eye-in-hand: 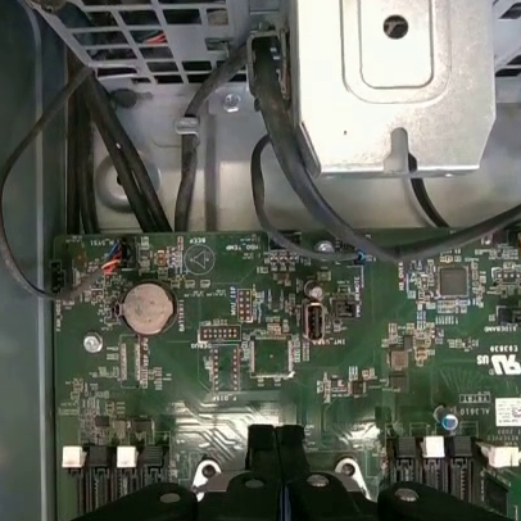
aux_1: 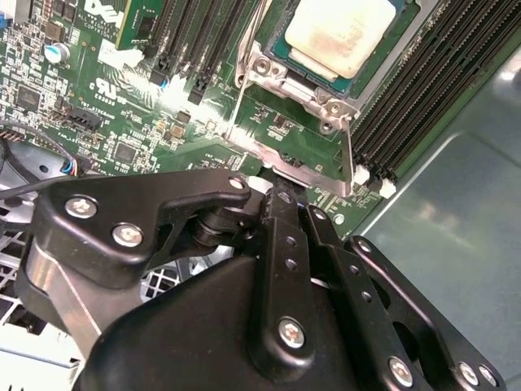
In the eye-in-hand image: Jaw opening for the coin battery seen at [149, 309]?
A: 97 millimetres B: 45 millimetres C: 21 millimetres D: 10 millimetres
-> C
